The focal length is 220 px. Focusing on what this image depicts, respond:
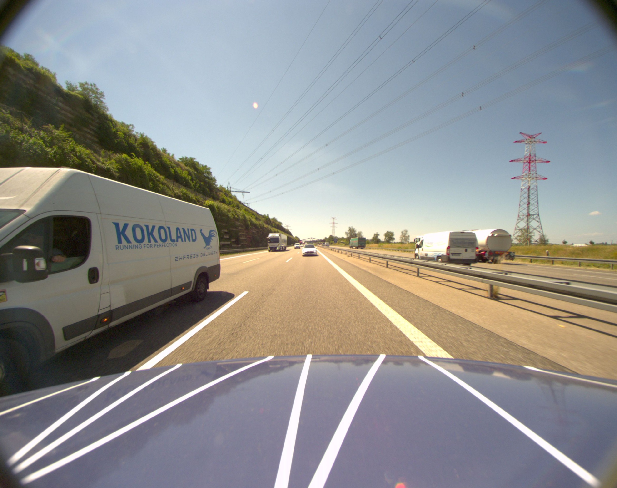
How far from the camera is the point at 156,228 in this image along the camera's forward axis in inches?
173

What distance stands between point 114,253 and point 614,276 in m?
23.9

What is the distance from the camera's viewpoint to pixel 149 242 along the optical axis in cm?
413

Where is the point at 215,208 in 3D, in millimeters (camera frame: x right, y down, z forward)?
(-16777, -6777, 38445)

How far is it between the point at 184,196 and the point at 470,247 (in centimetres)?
3246

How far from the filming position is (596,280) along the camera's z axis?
1112 cm

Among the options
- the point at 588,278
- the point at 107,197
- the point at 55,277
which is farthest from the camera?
the point at 588,278

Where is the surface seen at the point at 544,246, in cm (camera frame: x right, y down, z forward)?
(2876, 1, 2657)

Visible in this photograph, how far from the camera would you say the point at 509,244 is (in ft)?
37.6

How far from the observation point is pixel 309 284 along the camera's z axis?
8701 millimetres

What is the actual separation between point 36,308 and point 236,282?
7.27m

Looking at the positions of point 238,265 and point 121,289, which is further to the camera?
point 238,265

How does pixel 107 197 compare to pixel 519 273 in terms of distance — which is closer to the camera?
pixel 107 197

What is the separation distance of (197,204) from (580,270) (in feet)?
139

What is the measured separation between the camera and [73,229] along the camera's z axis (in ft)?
9.42

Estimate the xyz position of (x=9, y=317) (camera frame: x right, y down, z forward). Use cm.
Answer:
(-302, 72, 218)

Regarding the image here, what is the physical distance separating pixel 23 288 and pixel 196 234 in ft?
12.1

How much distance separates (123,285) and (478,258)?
14.5m

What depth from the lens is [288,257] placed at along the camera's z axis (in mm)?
26650

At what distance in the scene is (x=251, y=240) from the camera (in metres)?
60.6

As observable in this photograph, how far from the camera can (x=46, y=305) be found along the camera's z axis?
8.16 ft

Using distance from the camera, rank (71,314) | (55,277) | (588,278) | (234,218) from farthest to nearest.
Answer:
(234,218) > (588,278) > (71,314) > (55,277)

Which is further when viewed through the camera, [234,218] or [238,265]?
[234,218]
